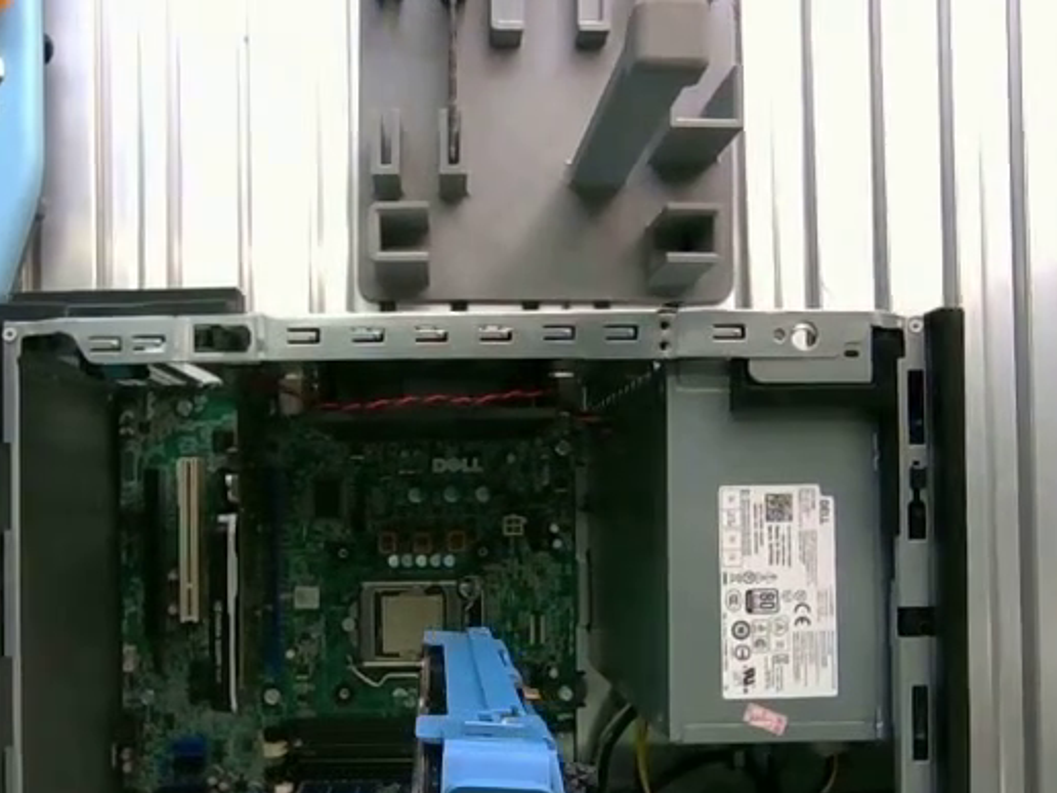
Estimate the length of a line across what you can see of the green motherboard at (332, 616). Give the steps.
Real size ≈ 24.3 cm
Edges: (123, 616), (578, 616)
Size in pixels = 578 − 123 = 455 px
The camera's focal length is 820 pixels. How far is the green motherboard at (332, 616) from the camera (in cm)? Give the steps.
Depth = focal length × real size ÷ size in pixels = 820 × 24.3 ÷ 455 = 43.8 cm
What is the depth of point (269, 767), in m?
0.417
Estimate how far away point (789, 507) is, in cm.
29.4
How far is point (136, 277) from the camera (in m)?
0.447
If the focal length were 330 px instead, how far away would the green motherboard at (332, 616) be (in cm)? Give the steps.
Depth = focal length × real size ÷ size in pixels = 330 × 24.3 ÷ 455 = 17.6 cm
